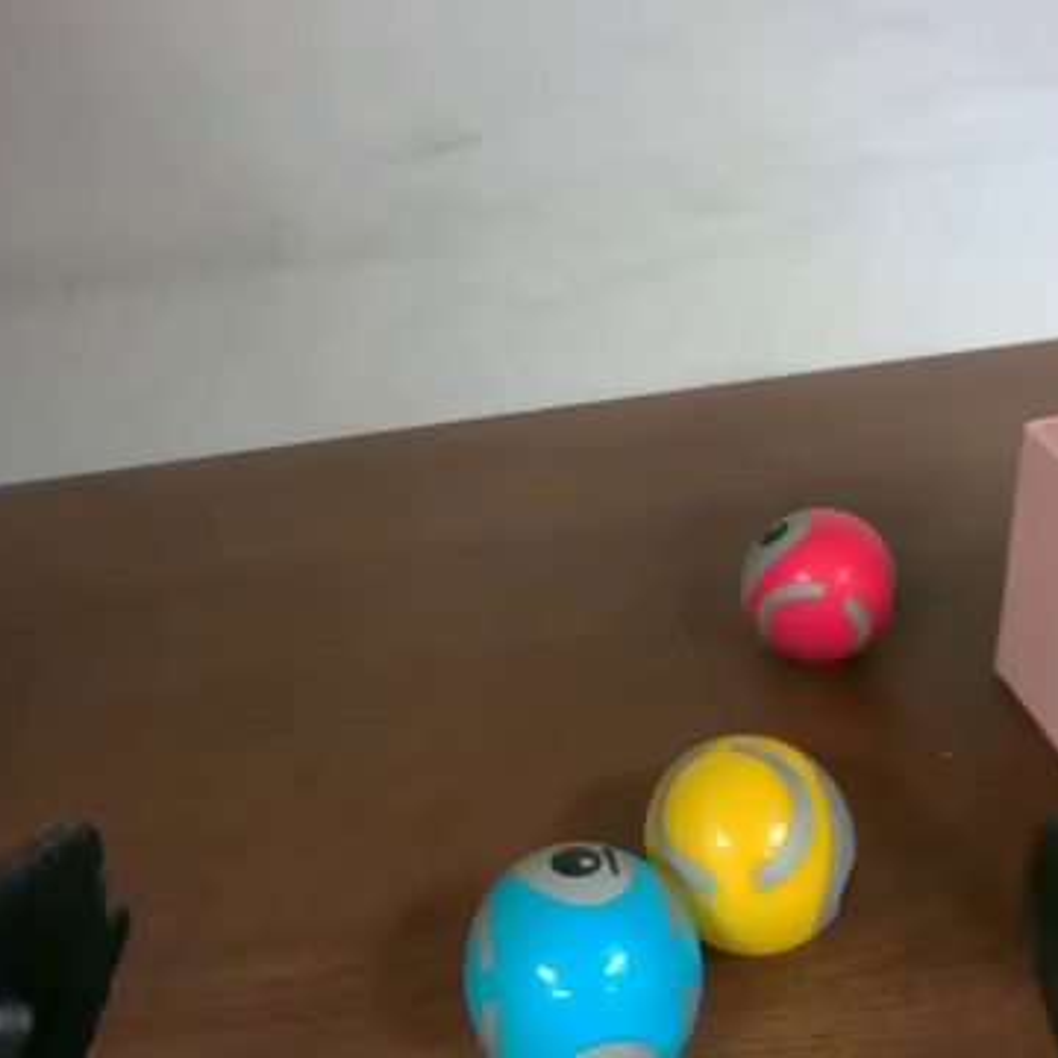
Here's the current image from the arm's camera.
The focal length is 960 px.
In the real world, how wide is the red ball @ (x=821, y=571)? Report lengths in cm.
Around 5.5 centimetres.
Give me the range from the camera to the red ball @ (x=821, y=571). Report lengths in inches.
Around 13.7 inches.
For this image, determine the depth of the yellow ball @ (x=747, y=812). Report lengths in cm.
Around 25.0 centimetres.
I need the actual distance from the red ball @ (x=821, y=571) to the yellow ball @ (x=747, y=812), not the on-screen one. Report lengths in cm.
Around 12.3 centimetres.
